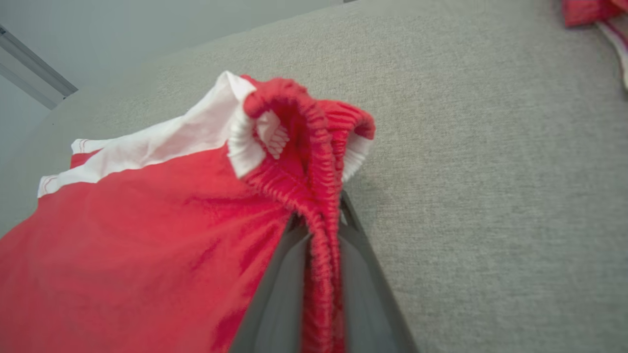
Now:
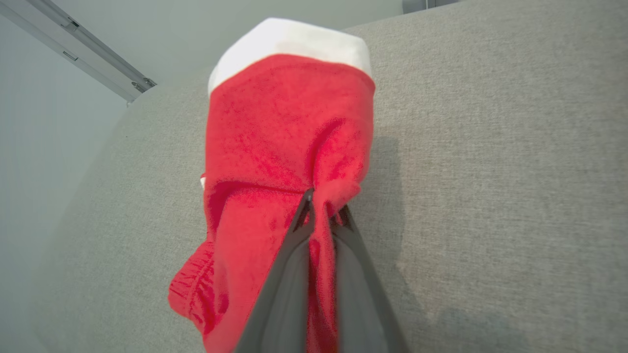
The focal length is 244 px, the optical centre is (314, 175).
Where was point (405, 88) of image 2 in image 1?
[347, 36]
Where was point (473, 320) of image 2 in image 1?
[432, 186]
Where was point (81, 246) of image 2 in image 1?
out of view
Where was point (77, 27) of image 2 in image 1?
[4, 34]
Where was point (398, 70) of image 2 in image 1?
[340, 26]
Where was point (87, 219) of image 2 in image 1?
out of view
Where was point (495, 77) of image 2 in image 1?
[421, 19]
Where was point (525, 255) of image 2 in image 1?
[467, 125]
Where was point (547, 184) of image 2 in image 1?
[474, 75]
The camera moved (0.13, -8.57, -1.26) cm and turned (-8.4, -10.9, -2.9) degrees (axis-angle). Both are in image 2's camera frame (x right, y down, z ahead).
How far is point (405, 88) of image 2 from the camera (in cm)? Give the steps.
In image 1: (347, 36)
Lens distortion: small
Without the rotation = (347, 36) rotated by (8.4, 10.9, 2.9) degrees = (412, -22)
Parallax in y = -22 - 88 = -110 px
Pixels from centre = -22 - 175 = -197 px
Depth = (focal length * move down - pixels from centre * move ahead) / parallax = (244 * (-8.57) - (-197) * (-1.26)) / (-110) = (-2091.08 - 248.22) / (-110) = -2339.3 / (-110) = 21.3 cm
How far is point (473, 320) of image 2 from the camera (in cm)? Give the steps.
In image 1: (432, 186)
Lens distortion: small
Without the rotation = (432, 186) rotated by (8.4, 10.9, 2.9) degrees = (496, 157)
Parallax in y = 157 - 320 = -163 px
Pixels from centre = 157 - 175 = -18 px
Depth = (focal length * move down - pixels from centre * move ahead) / parallax = (244 * (-8.57) - (-18) * (-1.26)) / (-163) = (-2091.08 - 22.68) / (-163) = -2113.76 / (-163) = 13.0 cm
